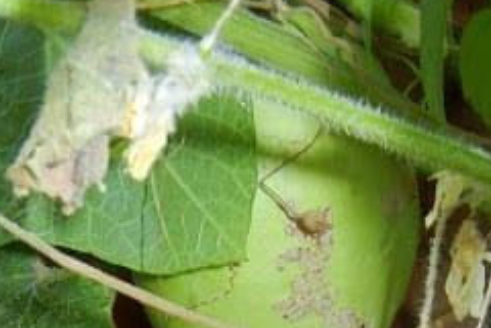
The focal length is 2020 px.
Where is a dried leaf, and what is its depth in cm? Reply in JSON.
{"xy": [105, 107], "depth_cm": 46.8}
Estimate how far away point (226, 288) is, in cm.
67.0
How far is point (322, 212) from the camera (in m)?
0.657
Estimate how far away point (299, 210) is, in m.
0.656
